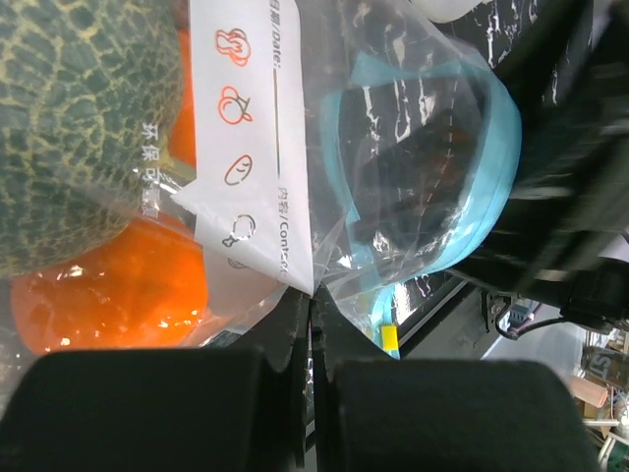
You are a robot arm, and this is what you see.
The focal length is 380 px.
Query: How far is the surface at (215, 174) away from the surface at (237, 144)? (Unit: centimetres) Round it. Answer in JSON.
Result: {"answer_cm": 1}
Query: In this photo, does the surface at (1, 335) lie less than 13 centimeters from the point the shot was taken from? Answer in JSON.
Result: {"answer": false}
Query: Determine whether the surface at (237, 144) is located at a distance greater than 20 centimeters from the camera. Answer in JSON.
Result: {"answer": false}
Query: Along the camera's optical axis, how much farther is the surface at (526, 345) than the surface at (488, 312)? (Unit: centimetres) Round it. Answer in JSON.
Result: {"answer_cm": 13}
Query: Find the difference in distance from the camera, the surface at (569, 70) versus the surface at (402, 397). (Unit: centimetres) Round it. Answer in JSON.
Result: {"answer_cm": 11}
